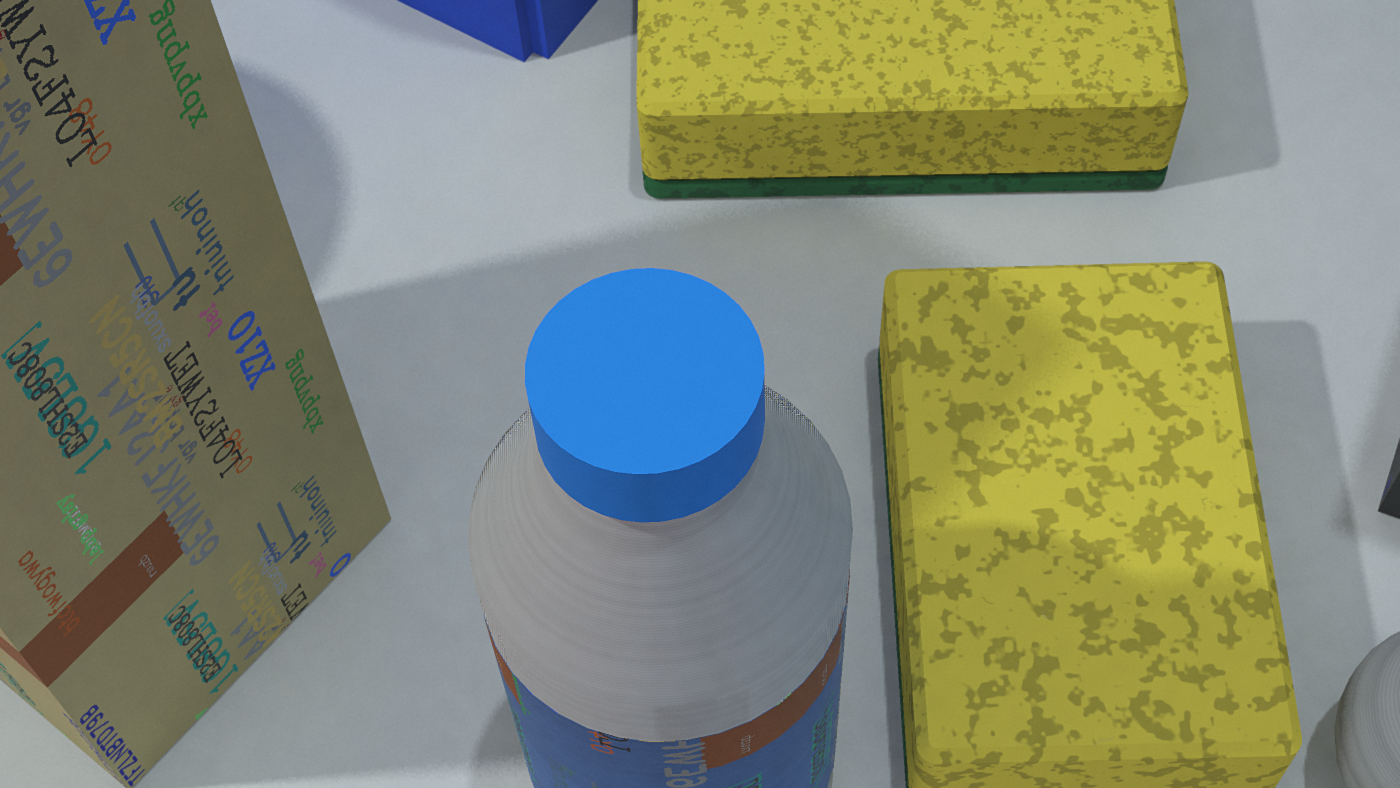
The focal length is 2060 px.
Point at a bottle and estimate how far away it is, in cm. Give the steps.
Pixel: (663, 550)
Edge pixels: (468, 528), (852, 528)
Apparent span = 852 − 468 = 384 px
Real span ≈ 5.4 cm
Distance = focal length × real span / apparent span = 2060 × 5.4 / 384 = 29.0 cm
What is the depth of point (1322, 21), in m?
0.463
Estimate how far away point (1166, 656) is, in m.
0.354
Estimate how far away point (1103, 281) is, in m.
0.393
